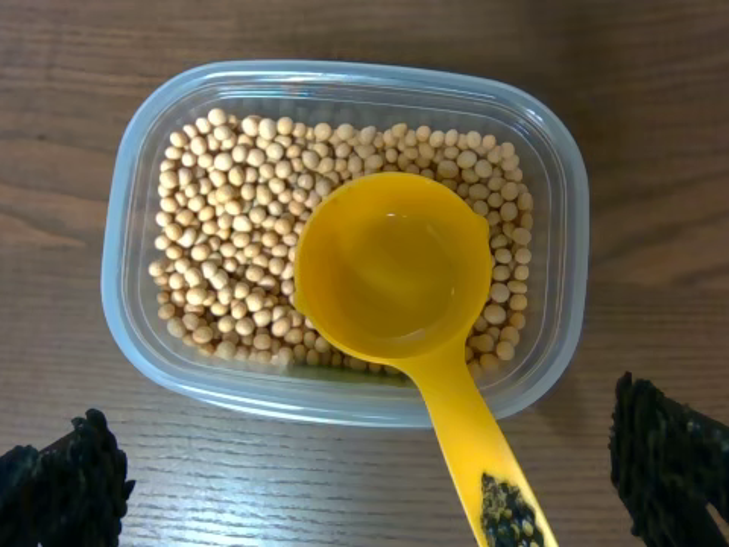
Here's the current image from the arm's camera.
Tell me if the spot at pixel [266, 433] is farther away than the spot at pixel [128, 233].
Yes.

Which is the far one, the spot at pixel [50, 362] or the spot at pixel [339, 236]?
spot at pixel [50, 362]

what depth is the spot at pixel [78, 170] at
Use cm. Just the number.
23.9

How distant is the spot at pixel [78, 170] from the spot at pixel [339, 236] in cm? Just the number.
15.1

